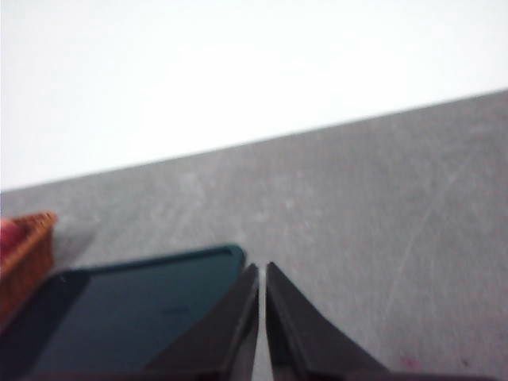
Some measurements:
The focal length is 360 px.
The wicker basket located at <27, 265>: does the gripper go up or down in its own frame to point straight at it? down
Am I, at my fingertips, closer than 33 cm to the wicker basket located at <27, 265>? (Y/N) N
